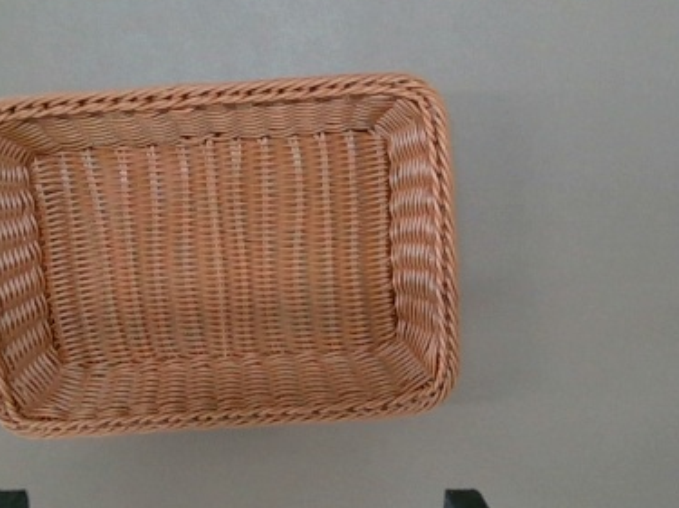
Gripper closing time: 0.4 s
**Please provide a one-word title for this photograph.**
Basket

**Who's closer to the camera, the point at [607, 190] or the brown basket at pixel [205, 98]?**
The brown basket at pixel [205, 98].

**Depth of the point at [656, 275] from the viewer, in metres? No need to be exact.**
0.58m.

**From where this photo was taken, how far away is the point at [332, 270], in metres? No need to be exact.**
0.55m.

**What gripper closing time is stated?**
The stated gripper closing time is 0.4 s.

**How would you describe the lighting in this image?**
The lighting is soft and somewhat dim, with only faint shadows.

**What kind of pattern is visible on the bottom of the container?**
The bottom displays a woven pattern with parallel ribs.

